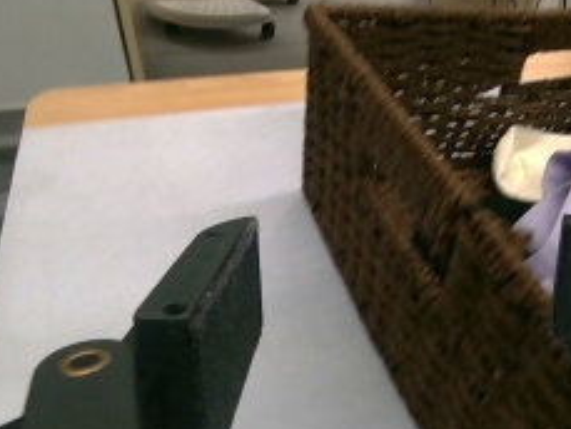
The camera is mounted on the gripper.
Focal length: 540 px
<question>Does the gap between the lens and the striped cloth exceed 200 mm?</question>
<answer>no striped cloth visible</answer>
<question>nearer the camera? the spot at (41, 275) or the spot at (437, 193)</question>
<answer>the spot at (437, 193)</answer>
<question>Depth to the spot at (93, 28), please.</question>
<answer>approximately 1432 mm</answer>
